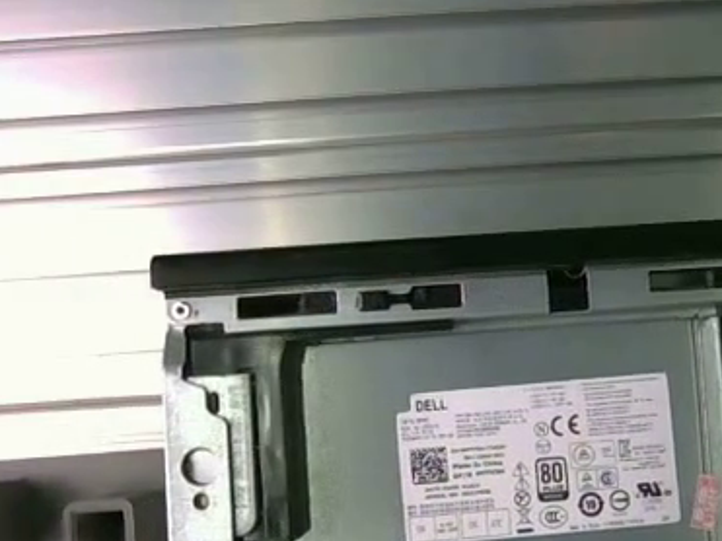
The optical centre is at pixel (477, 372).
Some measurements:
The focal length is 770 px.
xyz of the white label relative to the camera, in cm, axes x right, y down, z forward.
1.7, 2.4, 21.5
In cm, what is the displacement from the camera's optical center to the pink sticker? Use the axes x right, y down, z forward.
6.4, 3.8, 21.6
